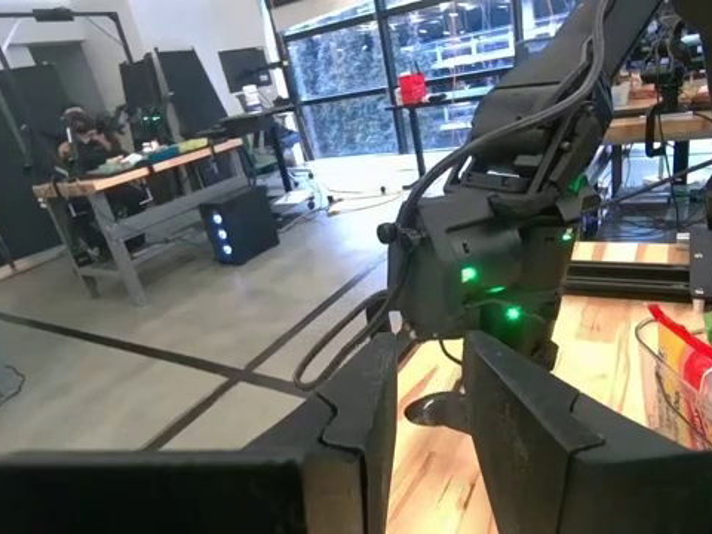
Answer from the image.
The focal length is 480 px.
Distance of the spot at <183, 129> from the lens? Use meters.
3.65
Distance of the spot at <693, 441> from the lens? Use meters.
0.32
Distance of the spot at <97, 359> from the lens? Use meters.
2.74
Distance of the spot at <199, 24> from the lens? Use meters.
4.67
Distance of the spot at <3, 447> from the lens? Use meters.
2.13
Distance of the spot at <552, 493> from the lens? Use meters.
0.06
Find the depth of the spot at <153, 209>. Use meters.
3.49
